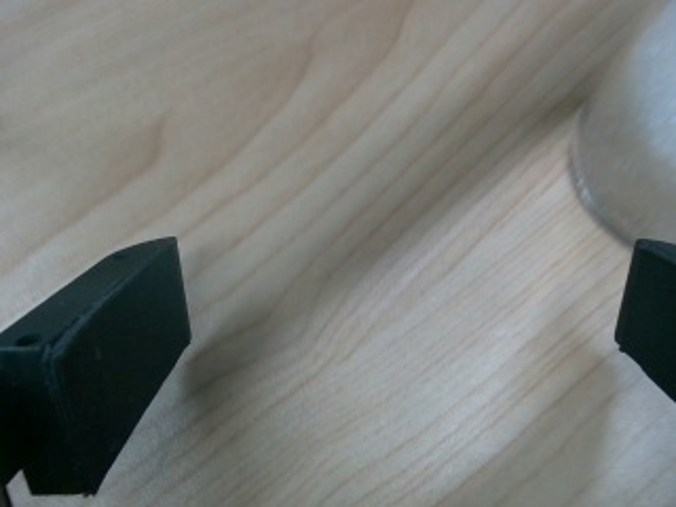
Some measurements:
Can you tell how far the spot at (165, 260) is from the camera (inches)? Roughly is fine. Somewhere near 3 in.
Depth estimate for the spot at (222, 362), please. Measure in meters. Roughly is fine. Somewhere near 0.11 m.
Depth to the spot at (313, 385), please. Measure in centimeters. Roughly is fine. It's roughly 11 cm from the lens.
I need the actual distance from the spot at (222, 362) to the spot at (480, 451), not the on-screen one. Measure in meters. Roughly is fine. About 0.06 m.
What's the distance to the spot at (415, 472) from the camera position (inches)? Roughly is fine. Around 4 in.
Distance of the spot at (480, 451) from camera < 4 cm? No.
